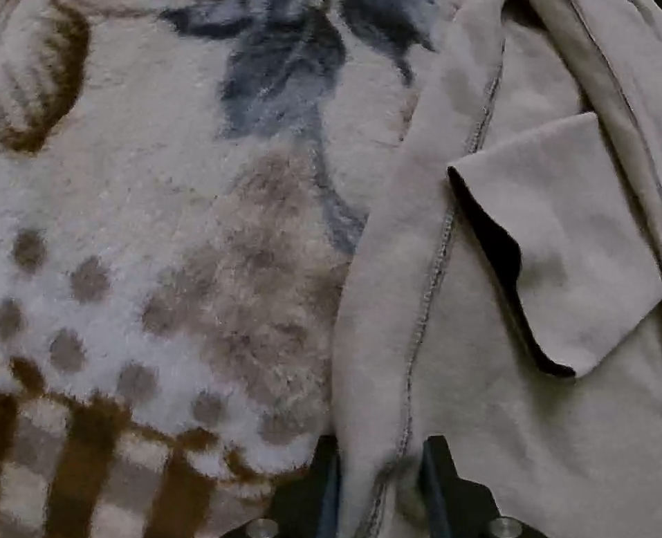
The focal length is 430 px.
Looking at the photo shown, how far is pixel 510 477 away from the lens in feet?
0.409

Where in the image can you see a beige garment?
(548, 281)

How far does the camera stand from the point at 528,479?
4.93 inches

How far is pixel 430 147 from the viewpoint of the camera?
136 mm

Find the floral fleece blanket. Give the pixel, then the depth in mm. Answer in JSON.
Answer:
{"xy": [111, 227], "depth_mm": 104}

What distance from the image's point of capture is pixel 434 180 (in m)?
0.134

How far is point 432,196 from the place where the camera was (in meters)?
0.132

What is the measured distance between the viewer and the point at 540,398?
13.2 centimetres

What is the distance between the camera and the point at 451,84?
14.2 cm
